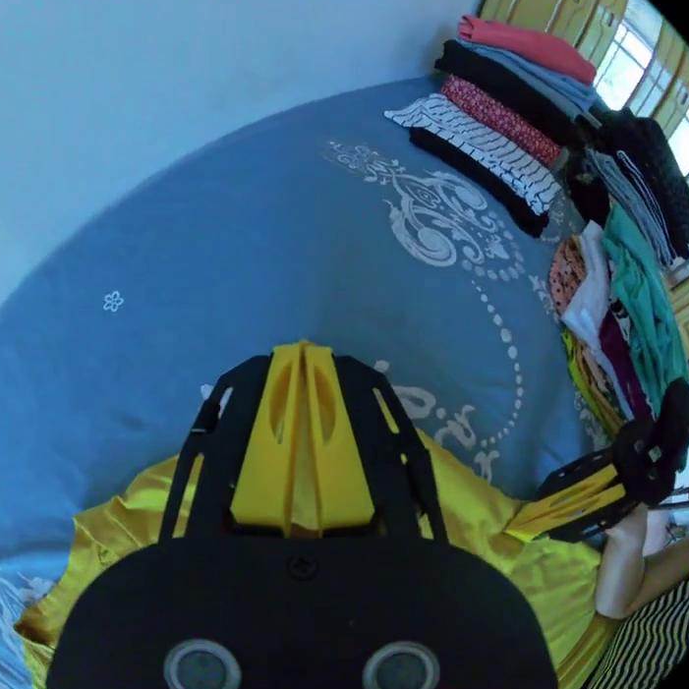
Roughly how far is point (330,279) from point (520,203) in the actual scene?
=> The straight-line distance between point (330,279) and point (520,203) is 0.516 m.
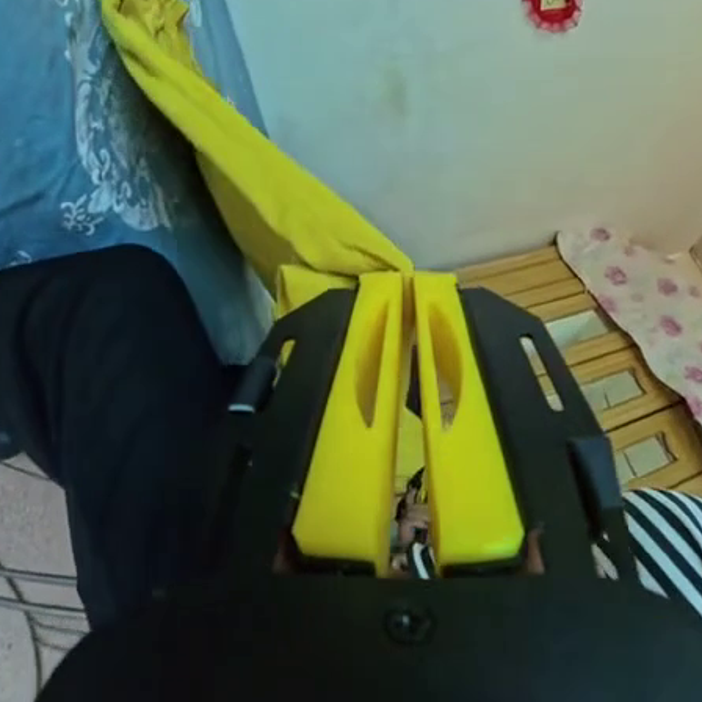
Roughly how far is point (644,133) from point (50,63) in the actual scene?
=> The straight-line distance between point (644,133) and point (50,63) is 3.163 m.
